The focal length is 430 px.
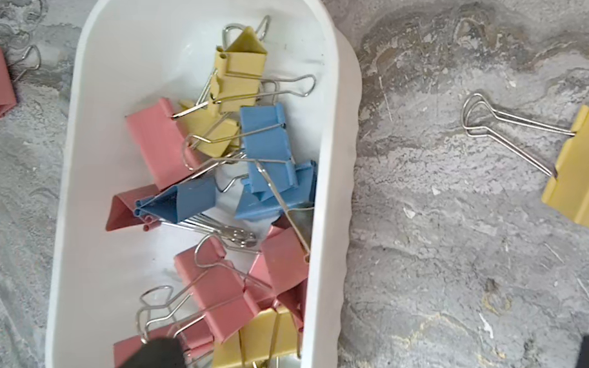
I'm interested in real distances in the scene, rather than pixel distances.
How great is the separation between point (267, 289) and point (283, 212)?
1.62 inches

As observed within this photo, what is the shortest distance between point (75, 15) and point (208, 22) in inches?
5.40

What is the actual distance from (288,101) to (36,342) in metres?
0.274

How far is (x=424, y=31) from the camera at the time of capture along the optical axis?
234 mm

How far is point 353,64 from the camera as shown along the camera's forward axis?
22.7 cm

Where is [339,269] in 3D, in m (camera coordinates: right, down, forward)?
(0.026, 0.042, 0.243)

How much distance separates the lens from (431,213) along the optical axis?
0.793 ft

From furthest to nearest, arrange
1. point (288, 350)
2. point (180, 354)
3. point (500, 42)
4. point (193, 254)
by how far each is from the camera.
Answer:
point (193, 254) > point (288, 350) > point (500, 42) > point (180, 354)

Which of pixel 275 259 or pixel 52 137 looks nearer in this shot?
pixel 275 259

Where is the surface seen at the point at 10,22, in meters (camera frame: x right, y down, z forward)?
(-0.230, -0.129, 0.402)

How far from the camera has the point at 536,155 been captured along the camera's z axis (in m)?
0.211

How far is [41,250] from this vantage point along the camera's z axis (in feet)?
1.294

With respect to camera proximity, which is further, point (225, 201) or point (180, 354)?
point (225, 201)

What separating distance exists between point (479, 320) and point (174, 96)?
0.230 m

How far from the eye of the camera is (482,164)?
0.225m

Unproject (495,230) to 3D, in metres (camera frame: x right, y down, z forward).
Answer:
(0.109, 0.024, 0.225)

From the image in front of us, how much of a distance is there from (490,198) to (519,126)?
1.58 inches

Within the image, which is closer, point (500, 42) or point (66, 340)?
point (500, 42)

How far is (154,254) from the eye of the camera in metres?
0.329

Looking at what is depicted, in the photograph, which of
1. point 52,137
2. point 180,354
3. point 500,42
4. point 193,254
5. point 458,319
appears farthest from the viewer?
point 52,137

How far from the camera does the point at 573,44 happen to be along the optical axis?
0.196 metres

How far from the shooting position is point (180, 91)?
0.307m

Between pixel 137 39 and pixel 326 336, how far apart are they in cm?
19.6
